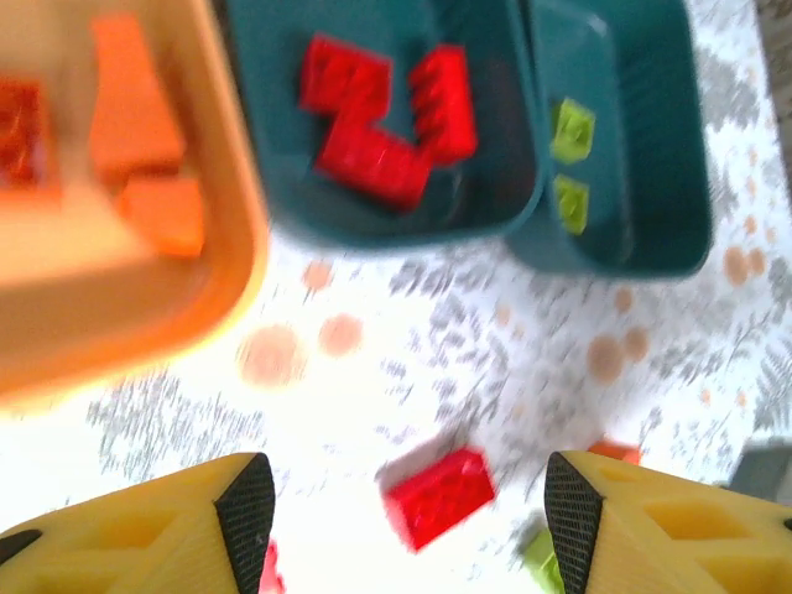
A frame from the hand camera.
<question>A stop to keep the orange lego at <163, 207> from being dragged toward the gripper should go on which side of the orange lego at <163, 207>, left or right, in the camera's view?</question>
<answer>right</answer>
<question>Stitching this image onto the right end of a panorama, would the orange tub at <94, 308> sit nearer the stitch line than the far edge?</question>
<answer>yes</answer>
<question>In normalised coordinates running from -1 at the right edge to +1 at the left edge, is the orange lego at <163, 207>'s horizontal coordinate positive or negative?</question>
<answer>positive</answer>
